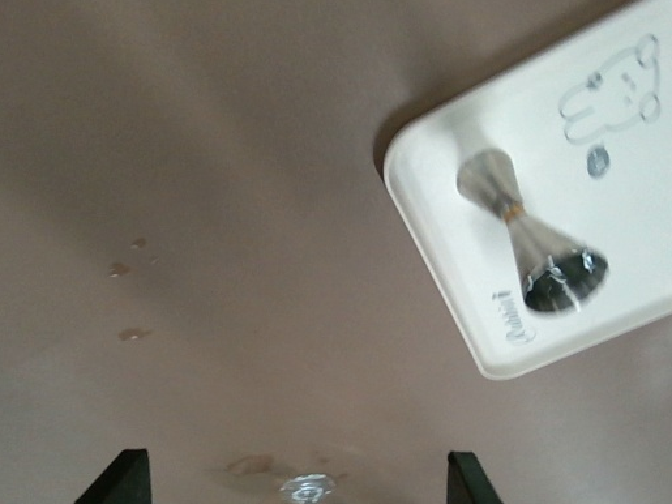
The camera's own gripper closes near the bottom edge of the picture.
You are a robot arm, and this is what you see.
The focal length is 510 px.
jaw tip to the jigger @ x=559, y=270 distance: 186 millimeters
